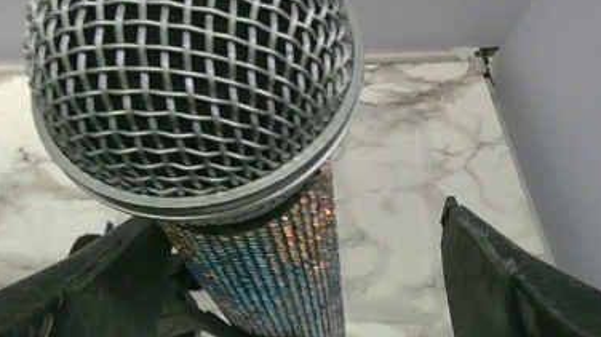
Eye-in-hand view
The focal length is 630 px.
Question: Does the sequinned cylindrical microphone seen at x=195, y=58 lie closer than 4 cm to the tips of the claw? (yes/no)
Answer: no

